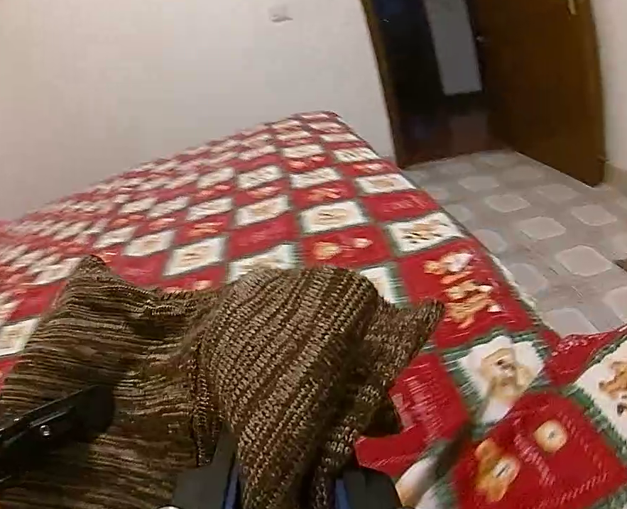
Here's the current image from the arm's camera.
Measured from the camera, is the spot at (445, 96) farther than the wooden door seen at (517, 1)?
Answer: yes
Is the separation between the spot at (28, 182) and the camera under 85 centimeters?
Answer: no
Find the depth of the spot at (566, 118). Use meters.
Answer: Close to 1.944 meters.
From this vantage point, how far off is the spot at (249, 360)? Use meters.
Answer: Around 0.098 meters.
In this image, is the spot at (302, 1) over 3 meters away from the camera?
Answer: no
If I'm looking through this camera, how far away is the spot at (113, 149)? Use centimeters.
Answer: Around 212.1 centimeters.
